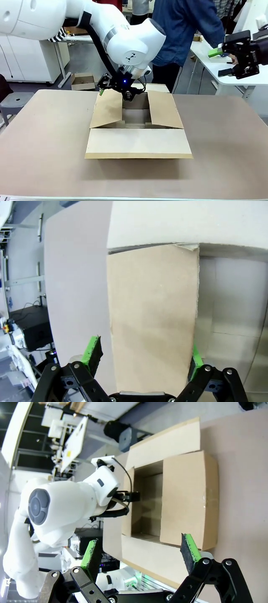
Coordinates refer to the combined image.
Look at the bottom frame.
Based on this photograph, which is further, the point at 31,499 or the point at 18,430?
the point at 18,430

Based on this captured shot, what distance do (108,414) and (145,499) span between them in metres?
2.559

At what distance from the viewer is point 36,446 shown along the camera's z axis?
4.050 m

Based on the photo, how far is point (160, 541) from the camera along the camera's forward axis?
45.2cm

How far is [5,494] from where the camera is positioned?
11.527ft

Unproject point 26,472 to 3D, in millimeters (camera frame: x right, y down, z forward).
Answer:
(-3447, -1050, 3979)

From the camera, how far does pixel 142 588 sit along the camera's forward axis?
2.634ft

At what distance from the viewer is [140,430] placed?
171.7 cm

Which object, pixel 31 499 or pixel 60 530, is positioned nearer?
pixel 31 499

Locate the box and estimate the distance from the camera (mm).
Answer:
(191,494), 359 mm

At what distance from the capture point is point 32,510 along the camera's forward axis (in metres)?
0.241

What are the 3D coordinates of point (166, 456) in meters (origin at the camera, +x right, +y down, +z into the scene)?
(0.096, -0.149, 0.437)

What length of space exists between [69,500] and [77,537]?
162.8 cm

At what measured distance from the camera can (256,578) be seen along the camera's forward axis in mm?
274

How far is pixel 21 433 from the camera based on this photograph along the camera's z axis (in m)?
3.540

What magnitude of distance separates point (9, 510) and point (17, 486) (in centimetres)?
79.8

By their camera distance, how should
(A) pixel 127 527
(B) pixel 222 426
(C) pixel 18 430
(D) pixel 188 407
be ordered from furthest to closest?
(C) pixel 18 430 > (D) pixel 188 407 > (A) pixel 127 527 > (B) pixel 222 426

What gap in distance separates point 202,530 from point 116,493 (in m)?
0.241
